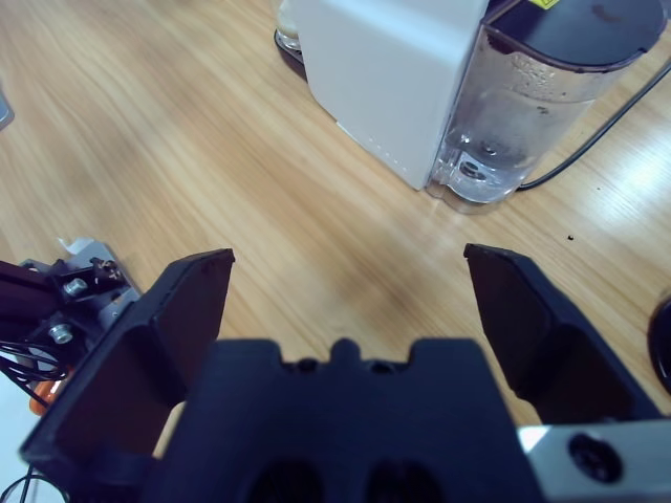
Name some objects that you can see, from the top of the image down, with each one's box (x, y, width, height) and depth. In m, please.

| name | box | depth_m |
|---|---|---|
| black round object | [485, 0, 182, 71] | 0.151 |
| white coffee machine | [276, 0, 390, 205] | 0.202 |

